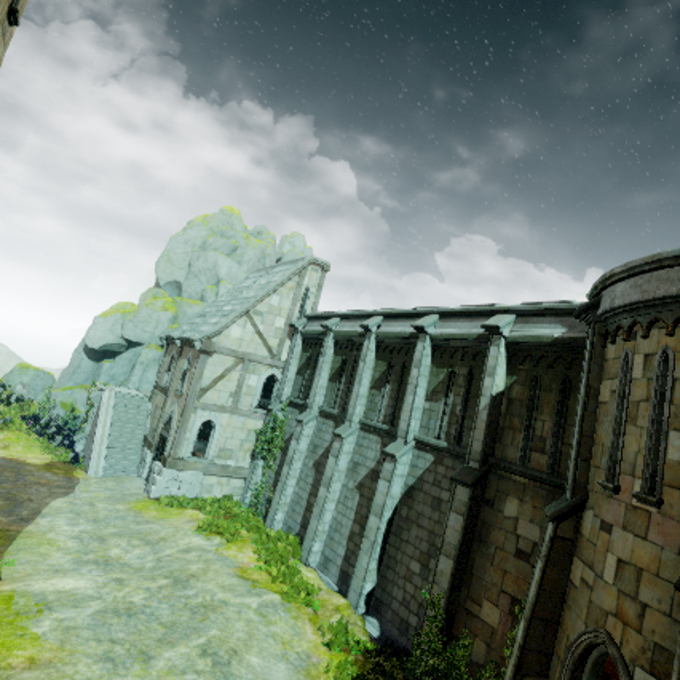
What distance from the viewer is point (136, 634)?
512 inches

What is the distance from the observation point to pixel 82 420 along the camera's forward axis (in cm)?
3651

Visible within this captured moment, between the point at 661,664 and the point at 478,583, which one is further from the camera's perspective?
the point at 478,583

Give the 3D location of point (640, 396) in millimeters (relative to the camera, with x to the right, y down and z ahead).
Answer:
(5389, 994, 8676)

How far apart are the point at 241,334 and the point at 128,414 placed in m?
9.68

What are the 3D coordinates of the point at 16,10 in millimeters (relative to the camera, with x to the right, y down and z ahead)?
(-5308, -5512, 8683)

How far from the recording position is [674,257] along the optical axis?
26.4 ft

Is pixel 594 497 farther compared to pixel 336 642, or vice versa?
pixel 336 642

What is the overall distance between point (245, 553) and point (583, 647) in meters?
13.5

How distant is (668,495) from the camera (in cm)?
777

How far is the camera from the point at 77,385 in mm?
40249

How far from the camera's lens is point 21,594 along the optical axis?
46.0 ft

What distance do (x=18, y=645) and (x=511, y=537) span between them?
435 inches

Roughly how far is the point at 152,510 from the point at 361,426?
10046 mm

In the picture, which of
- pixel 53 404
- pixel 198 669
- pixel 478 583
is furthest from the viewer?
pixel 53 404

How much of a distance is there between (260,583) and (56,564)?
235 inches

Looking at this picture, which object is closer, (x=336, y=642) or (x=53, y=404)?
(x=336, y=642)

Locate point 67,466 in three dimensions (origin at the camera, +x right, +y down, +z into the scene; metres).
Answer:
(-13.66, 6.26, 28.70)

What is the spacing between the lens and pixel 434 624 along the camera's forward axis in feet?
45.9

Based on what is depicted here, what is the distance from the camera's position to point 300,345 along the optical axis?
1096 inches

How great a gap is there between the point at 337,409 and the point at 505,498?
10.3 metres

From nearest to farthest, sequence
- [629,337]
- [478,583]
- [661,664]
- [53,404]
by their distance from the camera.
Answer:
[661,664]
[629,337]
[478,583]
[53,404]

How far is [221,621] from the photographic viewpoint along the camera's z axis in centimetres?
1435
